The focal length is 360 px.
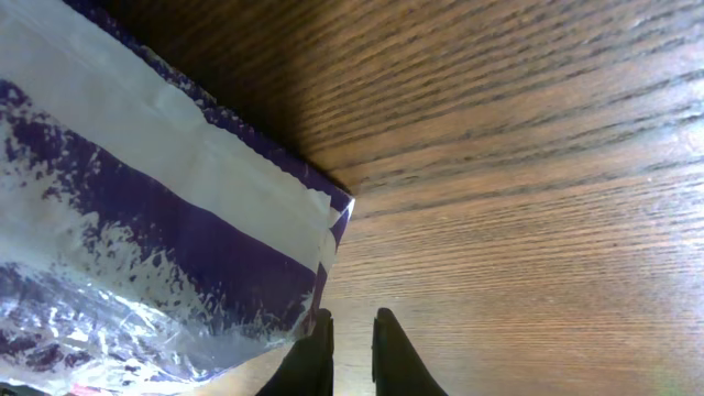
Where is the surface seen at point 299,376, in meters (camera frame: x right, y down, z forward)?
(-0.008, 0.031, 0.061)

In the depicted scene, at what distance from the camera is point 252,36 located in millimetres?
81

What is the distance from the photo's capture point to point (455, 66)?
0.074m

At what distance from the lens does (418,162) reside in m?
0.094

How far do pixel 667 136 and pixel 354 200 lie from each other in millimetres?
75

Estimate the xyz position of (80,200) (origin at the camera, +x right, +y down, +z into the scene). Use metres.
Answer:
(-0.048, 0.001, 0.064)

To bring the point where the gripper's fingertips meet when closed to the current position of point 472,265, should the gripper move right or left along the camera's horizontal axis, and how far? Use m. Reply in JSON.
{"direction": "right", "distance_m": 0.041}

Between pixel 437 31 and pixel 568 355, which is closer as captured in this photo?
pixel 437 31

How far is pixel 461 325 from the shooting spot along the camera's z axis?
14.7cm

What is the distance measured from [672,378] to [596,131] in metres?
0.123

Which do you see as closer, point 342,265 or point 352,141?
point 352,141

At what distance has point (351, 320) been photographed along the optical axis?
0.170 m

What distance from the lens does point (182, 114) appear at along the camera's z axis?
7.9cm

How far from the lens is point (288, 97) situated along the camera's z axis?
90 mm

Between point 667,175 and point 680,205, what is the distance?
11 mm

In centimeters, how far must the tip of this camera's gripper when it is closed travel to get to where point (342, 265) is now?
4.4

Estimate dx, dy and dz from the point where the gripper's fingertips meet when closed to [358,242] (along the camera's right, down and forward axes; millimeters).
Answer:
(3, -19, 30)

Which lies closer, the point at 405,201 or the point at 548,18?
the point at 548,18

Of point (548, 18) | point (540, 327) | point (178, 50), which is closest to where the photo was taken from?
point (548, 18)

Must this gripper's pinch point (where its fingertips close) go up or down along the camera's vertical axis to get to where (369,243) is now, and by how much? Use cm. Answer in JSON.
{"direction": "up", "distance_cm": 1.9}

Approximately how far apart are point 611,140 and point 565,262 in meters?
0.044

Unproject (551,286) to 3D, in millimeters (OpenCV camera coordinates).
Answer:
(66, 29, 115)

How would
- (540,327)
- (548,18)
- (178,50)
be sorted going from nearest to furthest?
1. (548,18)
2. (178,50)
3. (540,327)

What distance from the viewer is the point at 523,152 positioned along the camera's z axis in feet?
0.274

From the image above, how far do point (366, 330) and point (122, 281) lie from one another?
12.9 centimetres

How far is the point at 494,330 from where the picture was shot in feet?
0.471

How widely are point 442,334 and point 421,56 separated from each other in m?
0.125
